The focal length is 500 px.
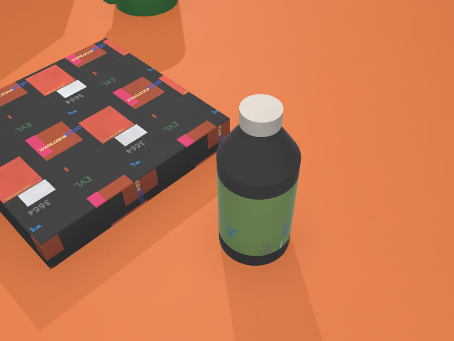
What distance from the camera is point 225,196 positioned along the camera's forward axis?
0.379 m

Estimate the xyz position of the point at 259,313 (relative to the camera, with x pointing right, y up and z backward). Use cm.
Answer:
(2.5, -11.3, -39.7)

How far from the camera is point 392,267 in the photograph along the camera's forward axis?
0.425m

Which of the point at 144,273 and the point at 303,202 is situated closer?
the point at 144,273

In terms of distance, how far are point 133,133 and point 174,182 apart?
0.062 m

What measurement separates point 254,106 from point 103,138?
0.644 ft

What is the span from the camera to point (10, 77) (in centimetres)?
61.0

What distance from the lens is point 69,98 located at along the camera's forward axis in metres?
0.525

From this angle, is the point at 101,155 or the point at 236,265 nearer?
the point at 236,265

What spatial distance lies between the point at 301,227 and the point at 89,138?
217 millimetres

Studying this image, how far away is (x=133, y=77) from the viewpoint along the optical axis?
54.8 centimetres

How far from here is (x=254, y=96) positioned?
35.0cm

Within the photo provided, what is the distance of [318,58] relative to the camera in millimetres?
633

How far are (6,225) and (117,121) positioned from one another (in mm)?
140

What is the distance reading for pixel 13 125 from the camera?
0.497 metres

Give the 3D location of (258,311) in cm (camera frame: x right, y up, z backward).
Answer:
(2.5, -11.1, -39.8)

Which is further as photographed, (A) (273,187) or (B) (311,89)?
(B) (311,89)
